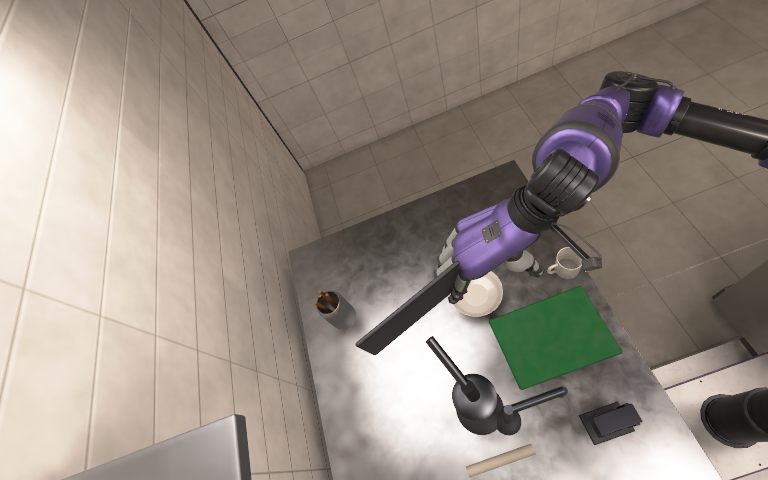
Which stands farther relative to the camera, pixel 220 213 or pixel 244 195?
pixel 244 195

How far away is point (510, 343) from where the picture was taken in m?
1.419

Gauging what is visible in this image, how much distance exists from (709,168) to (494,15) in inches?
65.96

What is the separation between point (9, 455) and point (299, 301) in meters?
1.187

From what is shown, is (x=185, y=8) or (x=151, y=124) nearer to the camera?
(x=151, y=124)

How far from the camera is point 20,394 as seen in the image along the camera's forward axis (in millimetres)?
604

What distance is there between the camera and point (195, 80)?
5.853ft

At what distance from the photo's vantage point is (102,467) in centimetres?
56.3

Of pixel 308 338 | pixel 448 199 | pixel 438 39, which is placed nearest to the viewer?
pixel 308 338

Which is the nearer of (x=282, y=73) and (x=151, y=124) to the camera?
(x=151, y=124)

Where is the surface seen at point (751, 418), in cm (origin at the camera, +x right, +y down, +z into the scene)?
(128.6, 62.5, 139.9)

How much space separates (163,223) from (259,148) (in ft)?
4.293

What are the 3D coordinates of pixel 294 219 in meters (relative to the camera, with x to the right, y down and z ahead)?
(-0.554, -0.127, 2.472)

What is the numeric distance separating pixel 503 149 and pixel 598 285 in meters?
1.174

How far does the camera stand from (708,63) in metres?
2.836

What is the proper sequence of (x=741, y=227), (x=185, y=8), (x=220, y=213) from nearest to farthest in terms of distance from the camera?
(x=220, y=213)
(x=185, y=8)
(x=741, y=227)

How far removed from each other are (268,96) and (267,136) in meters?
0.295

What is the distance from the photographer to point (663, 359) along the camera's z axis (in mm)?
2068

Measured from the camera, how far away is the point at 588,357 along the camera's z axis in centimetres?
133.6

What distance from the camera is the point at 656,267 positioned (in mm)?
2286

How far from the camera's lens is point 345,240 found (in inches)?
71.83

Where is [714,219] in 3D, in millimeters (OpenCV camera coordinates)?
(1926, -119, 2329)

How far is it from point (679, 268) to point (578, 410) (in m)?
1.470
